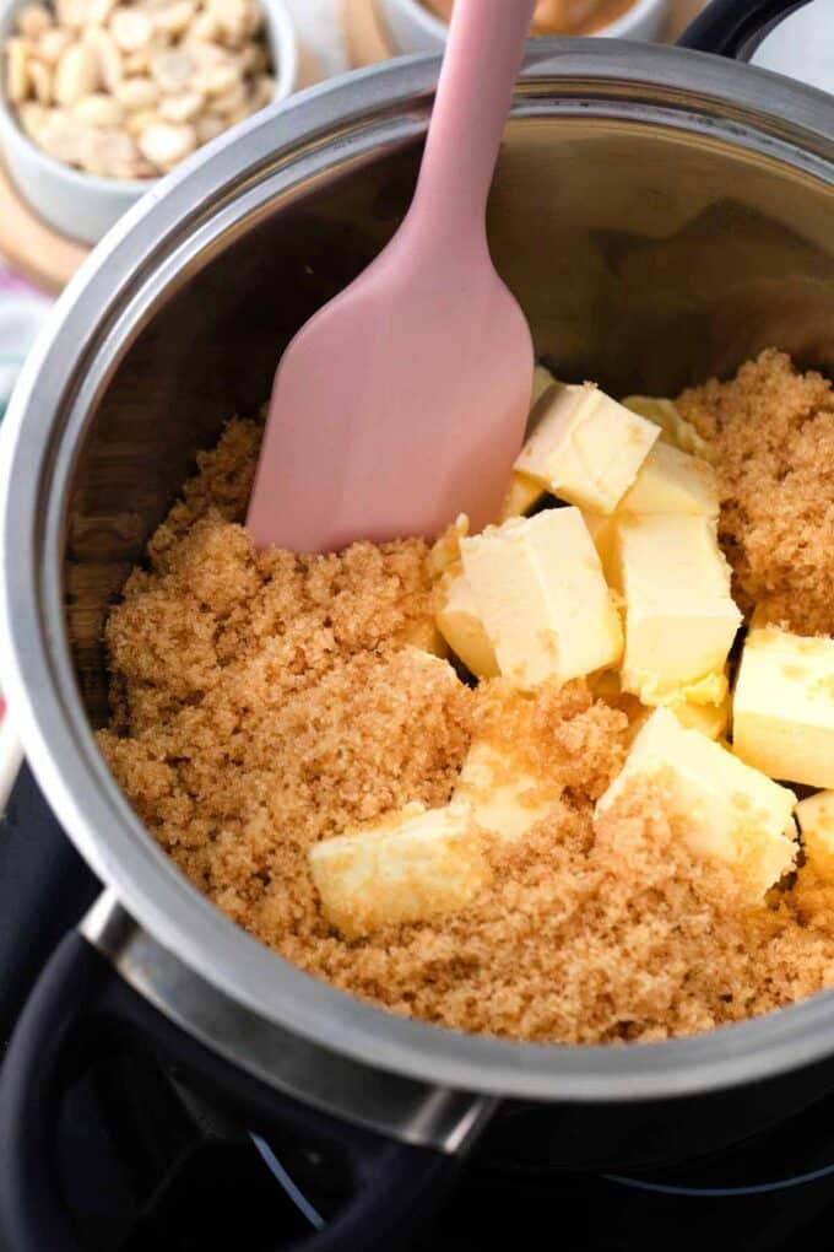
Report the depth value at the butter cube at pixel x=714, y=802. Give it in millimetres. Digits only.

382

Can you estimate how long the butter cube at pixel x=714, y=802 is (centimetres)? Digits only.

4

